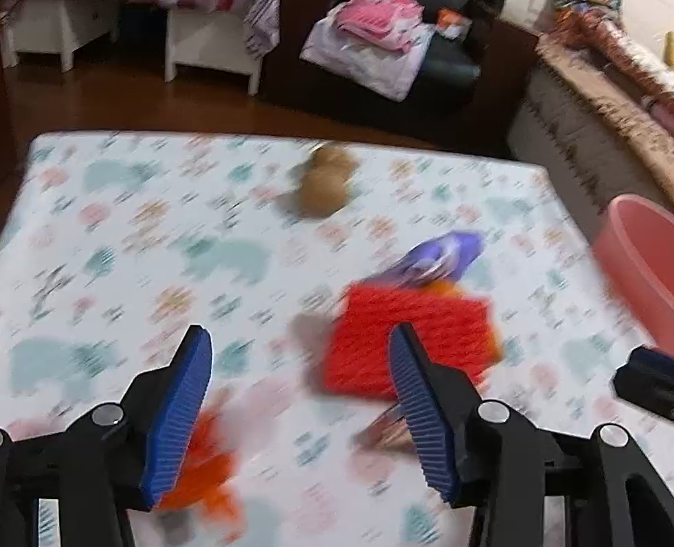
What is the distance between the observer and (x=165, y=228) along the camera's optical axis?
0.27 meters

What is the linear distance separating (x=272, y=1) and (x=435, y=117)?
69.8 cm

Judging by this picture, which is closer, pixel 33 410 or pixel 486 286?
pixel 33 410

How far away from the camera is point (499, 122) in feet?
4.57

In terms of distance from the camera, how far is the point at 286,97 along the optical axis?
143.4cm

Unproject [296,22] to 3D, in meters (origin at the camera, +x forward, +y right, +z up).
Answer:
(1.227, -0.124, 0.829)

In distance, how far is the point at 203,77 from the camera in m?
1.55

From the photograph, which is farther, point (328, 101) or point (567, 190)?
point (328, 101)

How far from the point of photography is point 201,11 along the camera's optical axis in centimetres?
125.5

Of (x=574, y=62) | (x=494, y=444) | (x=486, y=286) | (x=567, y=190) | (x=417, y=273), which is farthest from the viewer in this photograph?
(x=574, y=62)

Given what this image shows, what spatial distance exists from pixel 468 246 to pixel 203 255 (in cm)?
18.1

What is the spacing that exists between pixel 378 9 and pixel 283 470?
4.739 feet

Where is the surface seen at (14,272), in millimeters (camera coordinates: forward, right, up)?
(210, -201, -5)

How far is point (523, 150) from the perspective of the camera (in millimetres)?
1316

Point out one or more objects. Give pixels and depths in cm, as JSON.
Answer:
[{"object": "orange scrap", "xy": [204, 475], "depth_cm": 15.1}]

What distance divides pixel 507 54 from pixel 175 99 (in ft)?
3.96

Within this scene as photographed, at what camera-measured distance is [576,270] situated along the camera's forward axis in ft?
1.14

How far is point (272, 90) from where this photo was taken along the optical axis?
1420 millimetres
